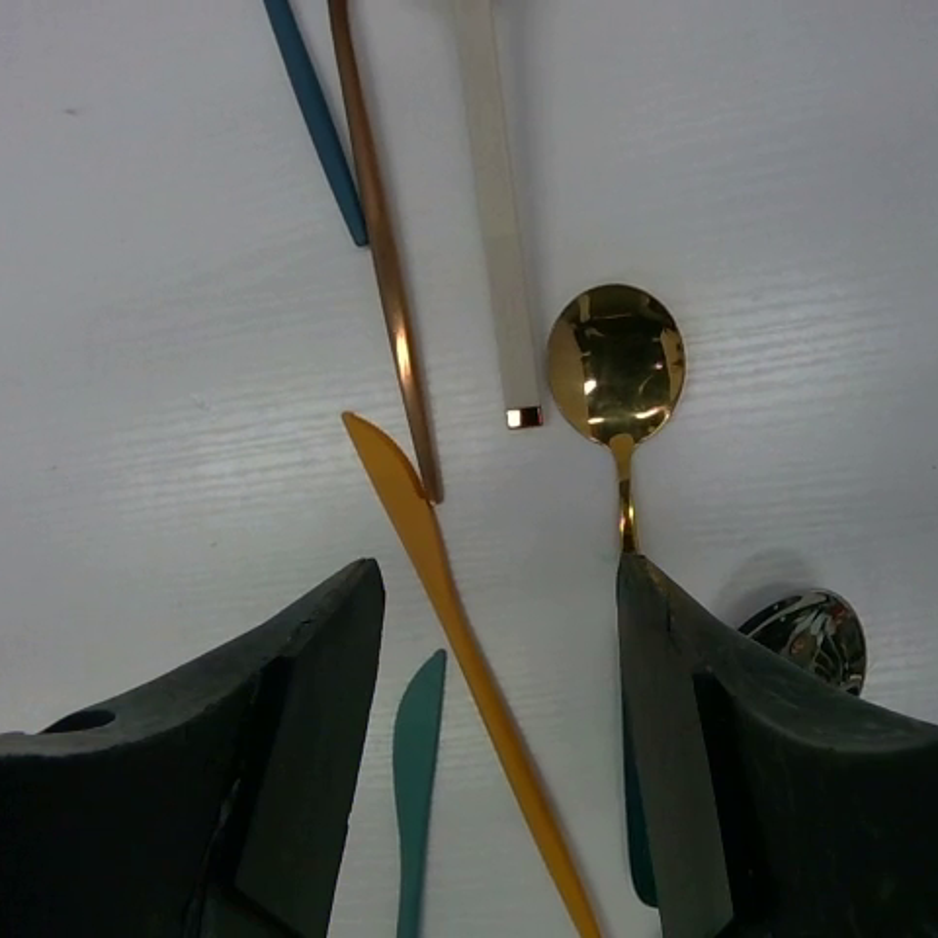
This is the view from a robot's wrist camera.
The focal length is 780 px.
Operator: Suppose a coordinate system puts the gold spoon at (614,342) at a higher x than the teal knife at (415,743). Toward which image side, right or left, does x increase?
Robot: Right
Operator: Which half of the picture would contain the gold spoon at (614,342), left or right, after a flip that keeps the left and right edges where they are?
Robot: Right
